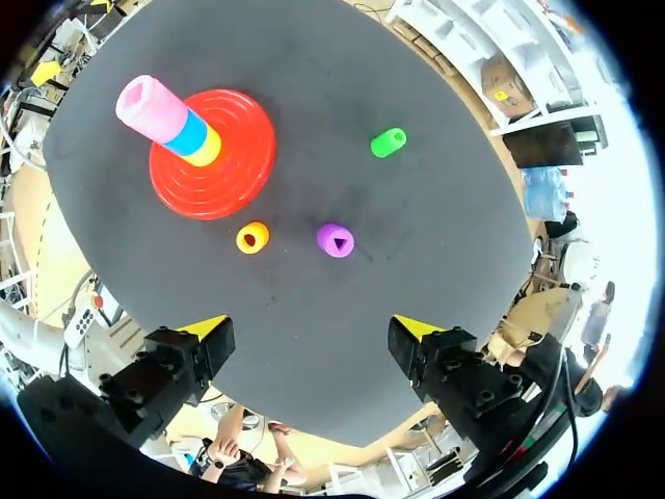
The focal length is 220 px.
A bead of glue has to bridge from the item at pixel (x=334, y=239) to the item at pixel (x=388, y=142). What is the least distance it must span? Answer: About 11 centimeters
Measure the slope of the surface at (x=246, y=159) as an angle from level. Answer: About 4°
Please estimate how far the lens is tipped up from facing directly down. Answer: About 15°
